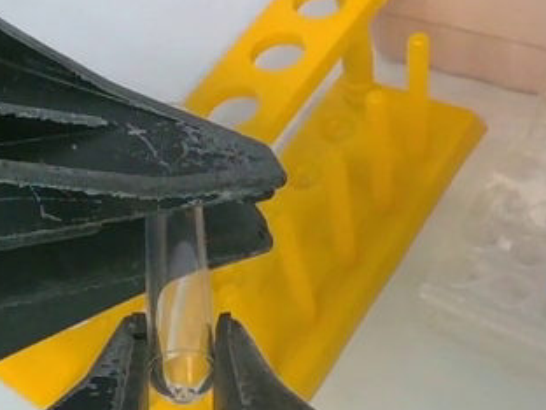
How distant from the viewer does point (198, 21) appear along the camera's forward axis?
0.467 metres

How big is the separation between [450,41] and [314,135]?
0.322ft

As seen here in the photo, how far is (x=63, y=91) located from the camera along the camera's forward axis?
0.534ft

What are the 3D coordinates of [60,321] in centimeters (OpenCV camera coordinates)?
(-4.7, 2.6, 16.0)

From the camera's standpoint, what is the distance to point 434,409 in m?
0.297

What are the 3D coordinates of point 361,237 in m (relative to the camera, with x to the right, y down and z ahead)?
(0.037, 0.014, 0.333)

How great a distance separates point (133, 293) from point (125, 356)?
4.8 cm

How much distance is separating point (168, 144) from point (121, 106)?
15 mm

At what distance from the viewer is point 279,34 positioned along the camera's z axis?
1.017 feet

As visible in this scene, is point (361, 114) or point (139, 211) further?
point (361, 114)

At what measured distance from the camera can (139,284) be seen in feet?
0.530

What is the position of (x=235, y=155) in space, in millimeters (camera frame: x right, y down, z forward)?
(-8, -10, 159)

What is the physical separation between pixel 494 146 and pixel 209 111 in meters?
0.150

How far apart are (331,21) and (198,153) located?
16.7 cm

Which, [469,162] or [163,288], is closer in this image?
[163,288]

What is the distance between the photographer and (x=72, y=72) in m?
0.164

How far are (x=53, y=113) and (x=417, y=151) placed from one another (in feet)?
0.743

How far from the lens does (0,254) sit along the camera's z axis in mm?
151

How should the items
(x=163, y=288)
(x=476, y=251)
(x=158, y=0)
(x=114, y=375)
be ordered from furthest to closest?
(x=158, y=0) > (x=476, y=251) > (x=163, y=288) > (x=114, y=375)

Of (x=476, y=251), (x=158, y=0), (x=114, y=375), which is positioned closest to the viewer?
(x=114, y=375)

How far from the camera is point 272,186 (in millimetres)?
158

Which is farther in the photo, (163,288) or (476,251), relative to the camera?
(476,251)

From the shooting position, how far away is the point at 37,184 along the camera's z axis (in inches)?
5.14
